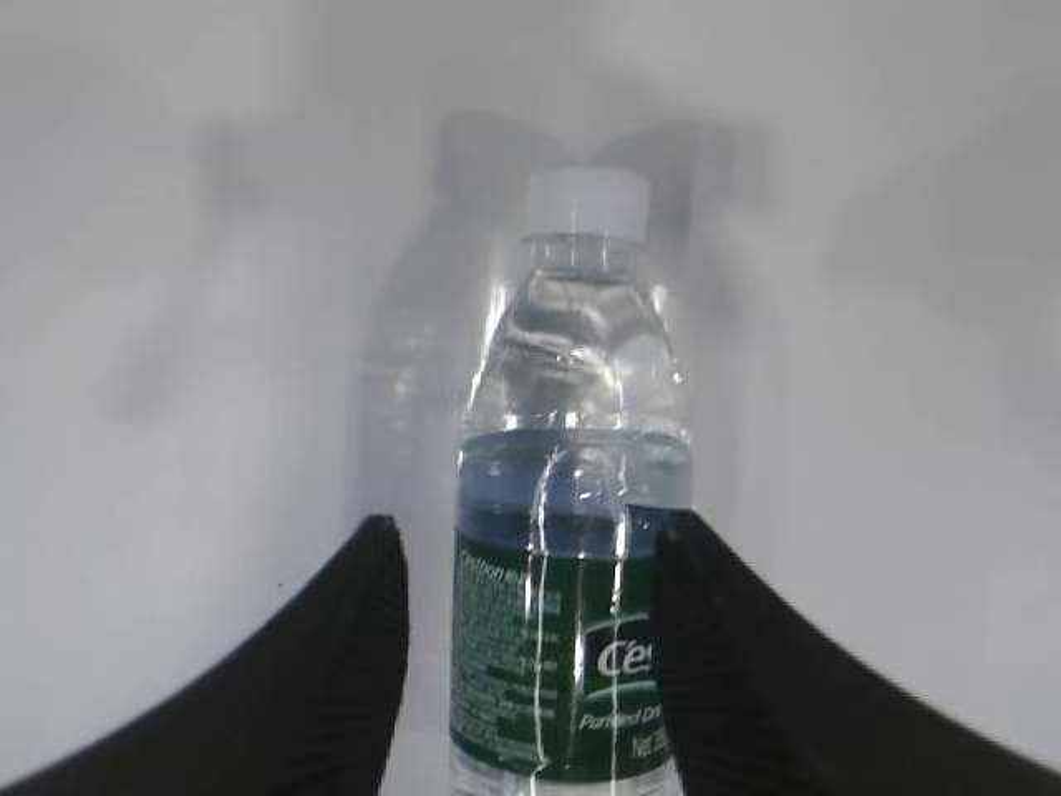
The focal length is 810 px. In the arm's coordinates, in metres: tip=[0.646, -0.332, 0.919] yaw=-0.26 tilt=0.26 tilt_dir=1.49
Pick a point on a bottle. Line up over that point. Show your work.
Bottle: pixel (576, 463)
Going straight down, the gripper lands at: (535, 419)
Gap right in the picture ≈ 0.010 m
Gap up in the picture ≈ -0.010 m
Picture right, in the arm's axes = (cos(yaw), sin(yaw)) = (cos(-0.26), sin(-0.26)) = (0.966, -0.257)
Picture up, in the arm's axes = (-sin(yaw), cos(yaw)) = (0.257, 0.966)
Move = gap right * picture right + gap up * picture up = 0.010 * (0.966, -0.257) + (-0.010) * (0.257, 0.966) = (0.007, -0.012) m
New position = tip + move = (0.646, -0.332) + (0.007, -0.012) = (0.653, -0.344) m
Distance to move = sqrt(0.007^2 + (-0.012)^2) = 0.014 m
Already lined up (within 0.02 m)? 0.014 < 0.02, so yes
